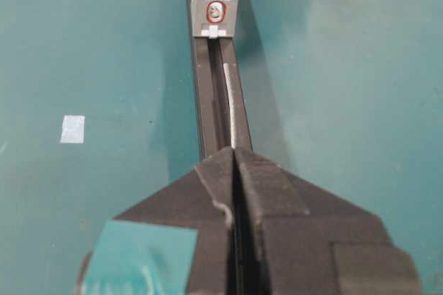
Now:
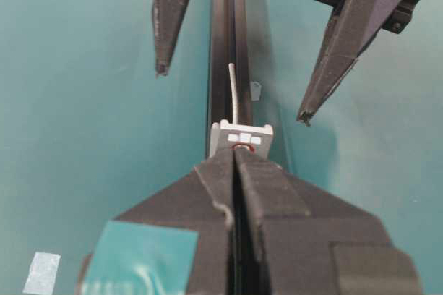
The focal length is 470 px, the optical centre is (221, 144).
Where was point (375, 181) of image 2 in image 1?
[334, 45]
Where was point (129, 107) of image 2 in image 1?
[120, 6]
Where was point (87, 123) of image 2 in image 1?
[87, 21]
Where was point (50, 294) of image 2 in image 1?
[81, 141]
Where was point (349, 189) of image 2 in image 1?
[312, 53]
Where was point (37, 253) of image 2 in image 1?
[65, 116]
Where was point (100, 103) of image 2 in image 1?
[95, 6]
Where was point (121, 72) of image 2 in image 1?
out of view
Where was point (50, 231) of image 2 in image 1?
[73, 101]
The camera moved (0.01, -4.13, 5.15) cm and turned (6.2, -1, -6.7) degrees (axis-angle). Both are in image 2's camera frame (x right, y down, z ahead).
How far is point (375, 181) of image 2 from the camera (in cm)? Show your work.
Same point in image 1: (334, 45)
Lens distortion: small
With the camera's turn undone = (334, 45) rotated by (-6.2, 1, 6.7) degrees = (349, 111)
Disparity in y = 111 - 181 = -70 px
Pixels from centre = 111 - 144 = -33 px
Depth = (focal length · move down - pixels from centre · move ahead) / disparity = (470 · (-4.13) - (-33) · 5.15) / (-70) = (-1941.1 - (-169.95)) / (-70) = -1771.15 / (-70) = 25.3 cm
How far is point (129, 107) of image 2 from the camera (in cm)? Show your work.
Same point in image 1: (120, 6)
Lens distortion: small
With the camera's turn undone = (120, 6) rotated by (-6.2, 1, 6.7) degrees = (144, 50)
Disparity in y = 50 - 107 = -57 px
Pixels from centre = 50 - 144 = -94 px
Depth = (focal length · move down - pixels from centre · move ahead) / disparity = (470 · (-4.13) - (-94) · 5.15) / (-57) = (-1941.1 - (-484.1)) / (-57) = -1457 / (-57) = 25.6 cm
